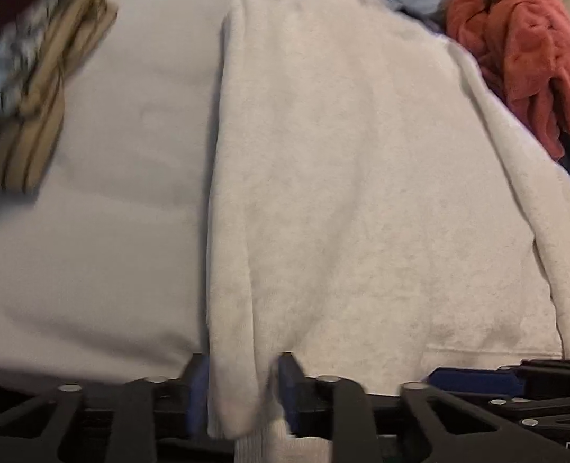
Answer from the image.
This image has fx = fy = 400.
### What depth would a depth sensor at the camera report for the point at 135,333? Use centimeters. Number only.
17.4

### How far does the camera sit from the point at 480,183? Use centimeters. Number only.
38.5

### Between the point at 135,333 and the point at 89,63, what's the distance? Use centimeters. Number only.
20.3

